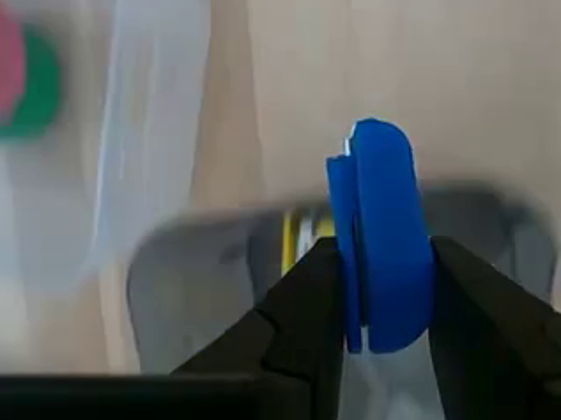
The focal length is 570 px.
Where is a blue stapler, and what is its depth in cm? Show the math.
Pixel: (377, 233)
Edges: (368, 118), (395, 349)
Span in pixels = sqrt((395 - 368)^2 + (349 - 118)^2) = 233 px
True span ≈ 4.1 cm
Depth = focal length * true span / span in pixels = 570 * 4.1 / 233 = 10.0 cm
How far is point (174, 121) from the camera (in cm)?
27.4
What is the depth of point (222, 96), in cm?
26.7
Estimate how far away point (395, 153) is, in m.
0.103
